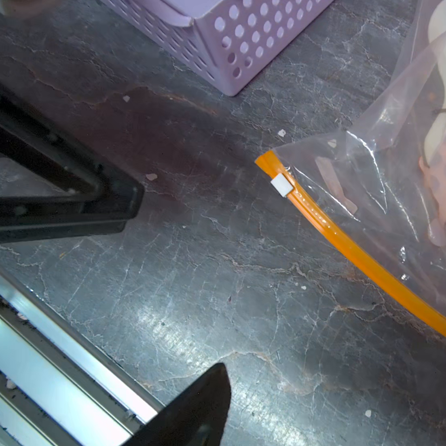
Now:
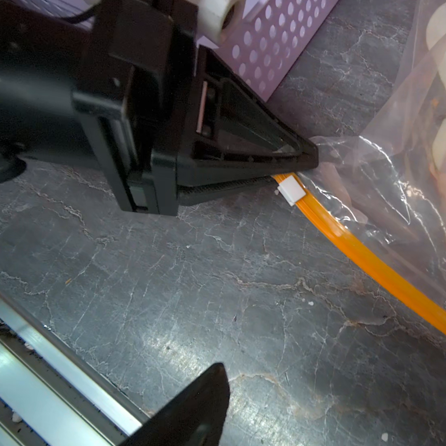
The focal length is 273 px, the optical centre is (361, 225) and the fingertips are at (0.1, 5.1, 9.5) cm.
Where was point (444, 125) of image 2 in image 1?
[439, 119]
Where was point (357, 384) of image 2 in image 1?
[345, 364]
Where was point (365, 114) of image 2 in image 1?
[364, 105]
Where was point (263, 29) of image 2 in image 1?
[253, 6]
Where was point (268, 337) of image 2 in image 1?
[261, 318]
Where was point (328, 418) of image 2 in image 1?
[316, 395]
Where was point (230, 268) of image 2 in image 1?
[225, 250]
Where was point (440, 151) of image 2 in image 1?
[431, 145]
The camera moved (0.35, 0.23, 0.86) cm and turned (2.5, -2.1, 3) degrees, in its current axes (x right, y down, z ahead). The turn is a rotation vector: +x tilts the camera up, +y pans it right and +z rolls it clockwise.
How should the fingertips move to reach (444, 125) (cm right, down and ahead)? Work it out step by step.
Same point in image 1: (439, 119)
Lens distortion: small
With the camera's turn undone = (439, 119) rotated by (-2.5, 2.1, -3) degrees = (443, 127)
Parallax in y = 127 - 125 = 2 px, too small to triangulate
Depth by eye ~ 26.1 cm
Right of the camera ~ 8.0 cm
Down from the camera ~ -8.9 cm
From the fingertips = (right, down, depth) - fingertips = (8.0, -8.9, 26.1) - (0.1, 5.1, 9.5) = (7.9, -14.0, 16.6) cm
Between the fingers? no
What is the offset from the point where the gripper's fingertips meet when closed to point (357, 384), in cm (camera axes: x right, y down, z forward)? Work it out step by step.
Same point in image 1: (345, 364)
Lens distortion: small
With the camera's turn undone = (345, 364) rotated by (-2.5, 2.1, -3) degrees = (363, 380)
Parallax in x = 363 - 357 = 6 px, too small to triangulate
Depth by eye ~ 19.9 cm
Right of the camera ~ -0.3 cm
Down from the camera ~ 10.8 cm
From the fingertips = (right, down, depth) - fingertips = (-0.3, 10.8, 19.9) - (0.1, 5.1, 9.5) = (-0.4, 5.7, 10.4) cm
Between the fingers? no
